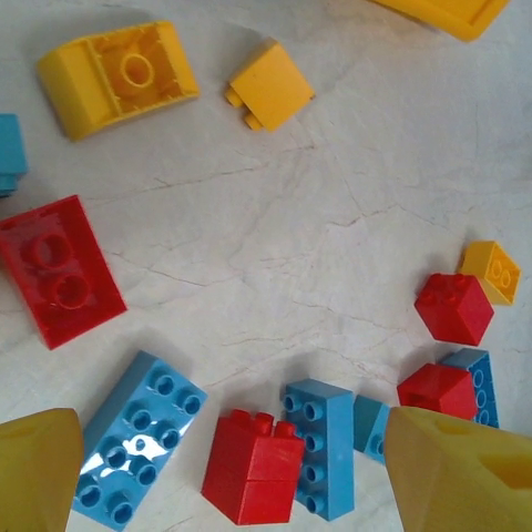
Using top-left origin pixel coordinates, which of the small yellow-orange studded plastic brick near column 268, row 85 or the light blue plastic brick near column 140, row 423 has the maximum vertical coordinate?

the light blue plastic brick

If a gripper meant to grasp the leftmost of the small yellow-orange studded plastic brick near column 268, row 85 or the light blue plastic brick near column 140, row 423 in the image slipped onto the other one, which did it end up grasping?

the small yellow-orange studded plastic brick

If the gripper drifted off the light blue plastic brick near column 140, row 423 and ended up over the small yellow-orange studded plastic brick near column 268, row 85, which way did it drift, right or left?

right

